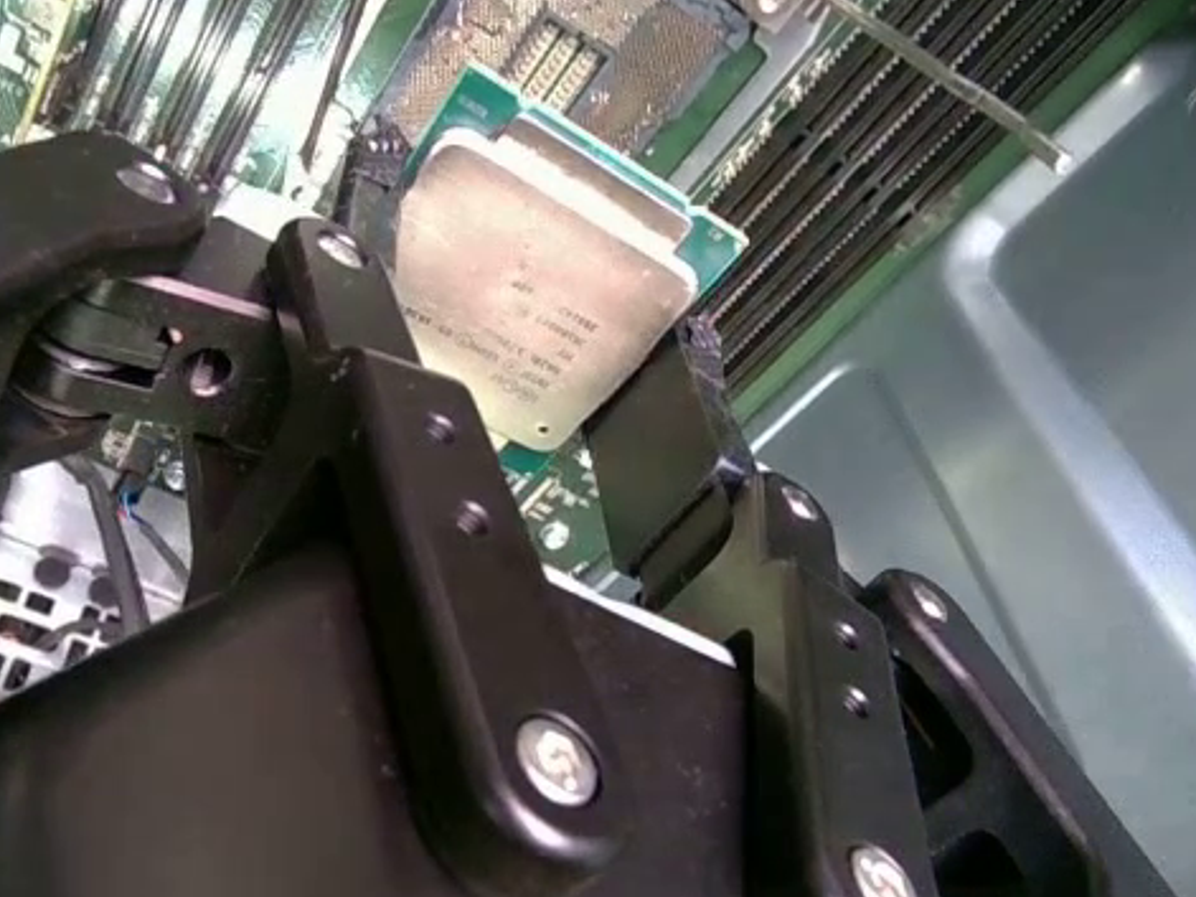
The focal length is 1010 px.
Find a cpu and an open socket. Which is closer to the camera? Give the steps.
Cpu: at (547, 263), depth ~ 14.2 cm
Open socket: at (590, 21), depth ~ 18.1 cm
Depths: 14.2 < 18.1
Answer: cpu
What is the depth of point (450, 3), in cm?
18.0
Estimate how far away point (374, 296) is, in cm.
11.2
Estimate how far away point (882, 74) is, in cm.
19.0
